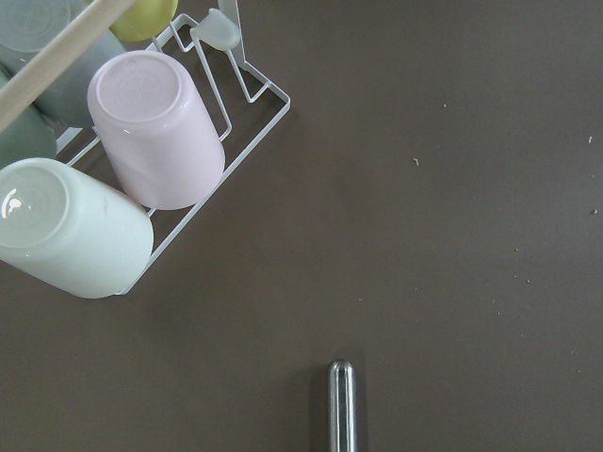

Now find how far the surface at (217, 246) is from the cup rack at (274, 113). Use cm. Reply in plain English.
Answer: Around 13.4 centimeters, point to point.
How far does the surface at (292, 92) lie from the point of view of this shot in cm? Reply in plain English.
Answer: About 41.3 centimeters.
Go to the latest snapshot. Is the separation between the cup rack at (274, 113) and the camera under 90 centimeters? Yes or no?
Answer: yes
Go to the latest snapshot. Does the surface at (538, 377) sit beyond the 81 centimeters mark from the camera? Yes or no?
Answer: no
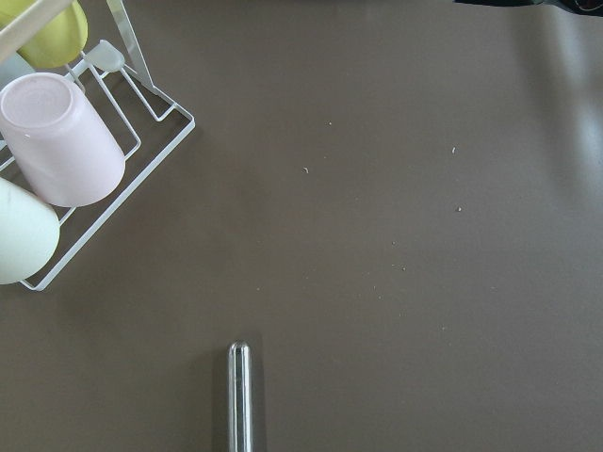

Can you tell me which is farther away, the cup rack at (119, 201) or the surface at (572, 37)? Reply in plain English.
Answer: The surface at (572, 37) is the farther one.
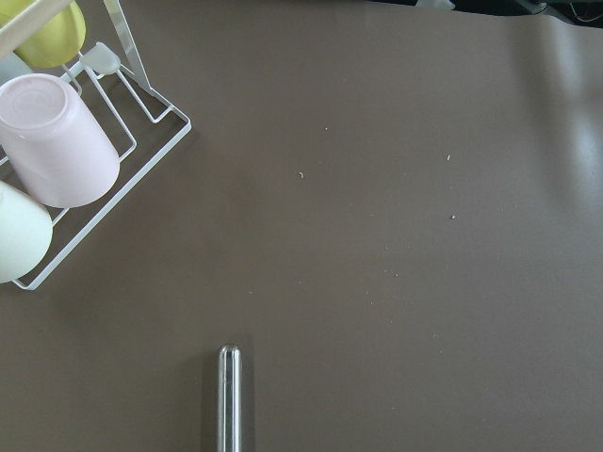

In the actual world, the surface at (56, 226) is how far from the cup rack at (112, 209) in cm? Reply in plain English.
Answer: Estimated: 5.4 centimeters.
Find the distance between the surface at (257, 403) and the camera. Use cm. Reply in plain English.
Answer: 42.0 centimeters from the camera.
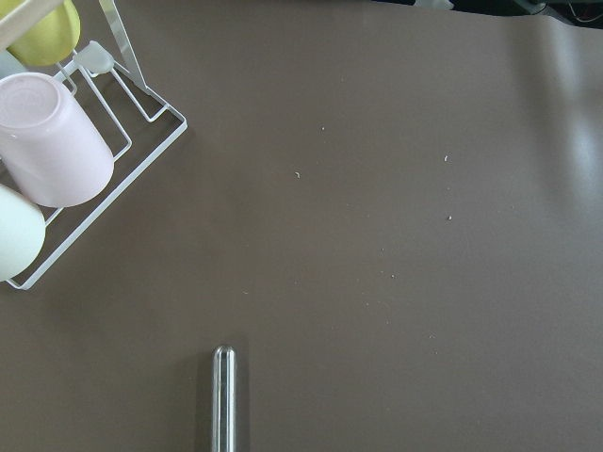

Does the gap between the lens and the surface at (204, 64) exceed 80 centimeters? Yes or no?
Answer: no
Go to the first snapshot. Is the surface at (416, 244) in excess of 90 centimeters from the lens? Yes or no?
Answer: no
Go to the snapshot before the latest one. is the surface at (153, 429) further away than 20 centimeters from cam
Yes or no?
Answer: yes
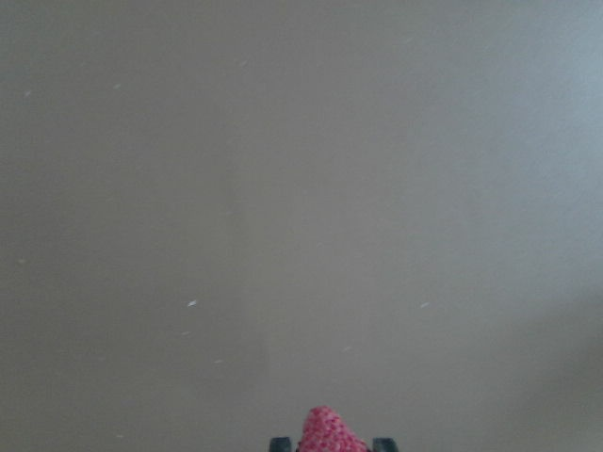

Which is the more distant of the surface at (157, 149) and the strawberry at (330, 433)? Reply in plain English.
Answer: The surface at (157, 149) is farther.
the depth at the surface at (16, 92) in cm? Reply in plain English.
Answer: Estimated at 21.0 centimeters.
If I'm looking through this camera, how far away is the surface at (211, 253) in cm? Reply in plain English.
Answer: Approximately 21.7 centimeters.
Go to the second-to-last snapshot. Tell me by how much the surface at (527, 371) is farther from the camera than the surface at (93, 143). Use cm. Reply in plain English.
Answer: Roughly 14.1 centimeters farther from the camera.
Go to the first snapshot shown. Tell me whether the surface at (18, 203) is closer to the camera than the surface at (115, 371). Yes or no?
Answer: yes
